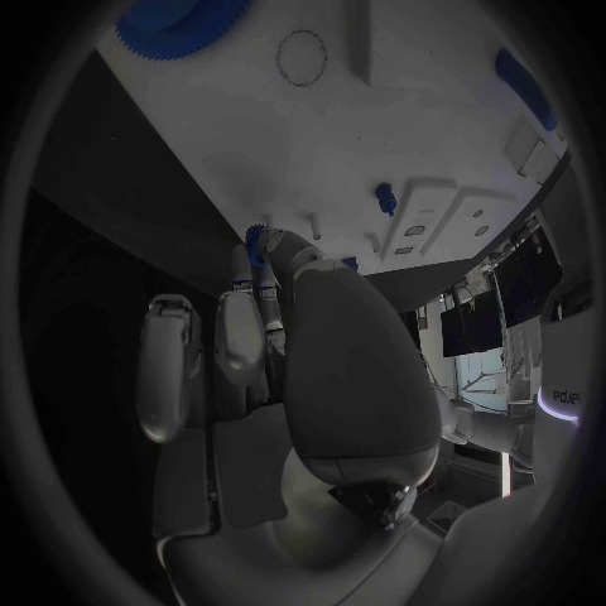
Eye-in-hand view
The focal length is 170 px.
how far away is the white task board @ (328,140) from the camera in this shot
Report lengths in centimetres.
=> 8.5
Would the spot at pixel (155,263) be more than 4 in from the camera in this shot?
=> yes
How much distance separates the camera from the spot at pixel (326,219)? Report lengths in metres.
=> 0.149
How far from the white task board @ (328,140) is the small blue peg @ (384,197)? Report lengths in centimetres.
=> 5.8
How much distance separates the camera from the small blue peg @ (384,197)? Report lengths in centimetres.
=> 11.4
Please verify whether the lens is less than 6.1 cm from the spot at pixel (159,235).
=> no
